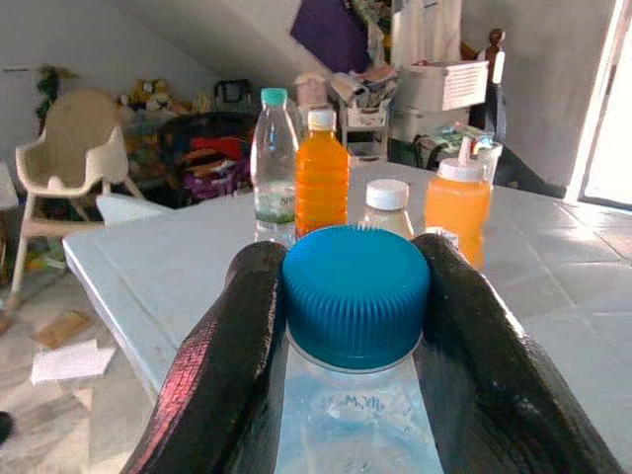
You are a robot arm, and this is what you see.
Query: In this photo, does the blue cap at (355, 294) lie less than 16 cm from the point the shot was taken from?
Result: Yes.
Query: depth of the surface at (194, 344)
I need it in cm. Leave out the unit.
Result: 6.4
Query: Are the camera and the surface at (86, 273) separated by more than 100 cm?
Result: No.
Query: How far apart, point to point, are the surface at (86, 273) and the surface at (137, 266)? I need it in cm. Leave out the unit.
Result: 5.4
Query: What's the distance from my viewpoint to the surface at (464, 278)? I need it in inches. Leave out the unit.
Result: 3.0
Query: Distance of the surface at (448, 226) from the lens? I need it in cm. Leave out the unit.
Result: 33.6
